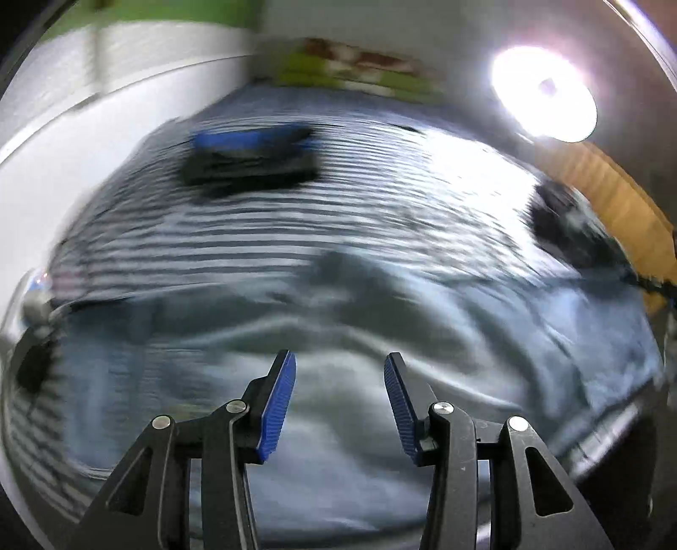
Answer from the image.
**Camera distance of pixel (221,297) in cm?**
25.2 centimetres

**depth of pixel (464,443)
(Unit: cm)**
5.6 centimetres

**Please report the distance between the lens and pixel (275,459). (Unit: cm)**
16.8 centimetres

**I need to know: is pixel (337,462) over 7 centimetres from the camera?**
yes

